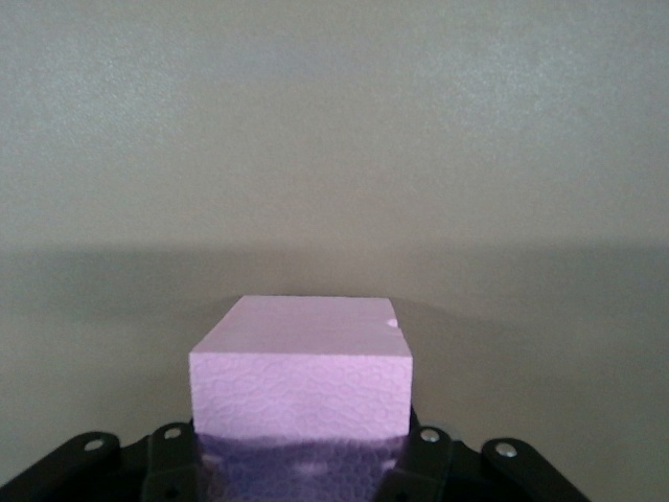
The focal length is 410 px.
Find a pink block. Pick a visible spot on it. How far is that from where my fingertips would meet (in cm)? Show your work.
Where the fingertips would meet: pixel (312, 408), depth ≈ 16.4 cm
Pink block: pixel (294, 368), depth ≈ 10.7 cm
Ahead = object depth − fingertip depth = 10.7 − 16.4 = -5.7 cm
Right of the fingertips ≈ -0.1 cm
Down from the fingertips ≈ -3.2 cm
Total distance = √(ahead² + right² + down²) = √((-5.7)² + (-0.1)² + (-3.2)²) = 6.5 cm
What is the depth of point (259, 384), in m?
0.108
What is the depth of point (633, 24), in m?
0.151
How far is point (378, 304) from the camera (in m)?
0.159
